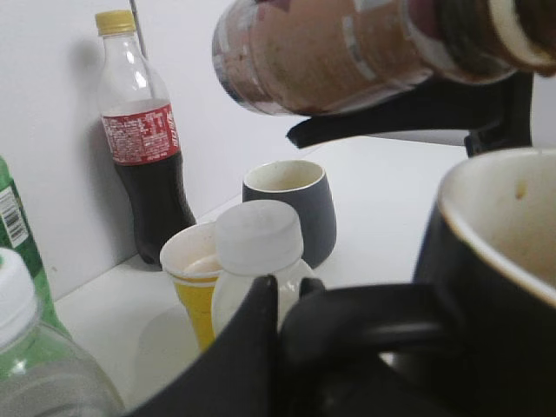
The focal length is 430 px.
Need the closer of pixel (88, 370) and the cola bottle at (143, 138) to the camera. Pixel (88, 370).
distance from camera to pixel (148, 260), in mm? 416 mm.
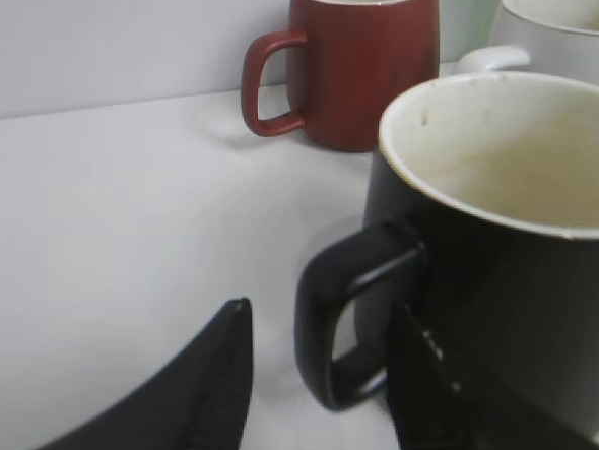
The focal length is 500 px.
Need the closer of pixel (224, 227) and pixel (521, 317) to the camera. Pixel (521, 317).
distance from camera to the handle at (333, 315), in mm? 120 mm.
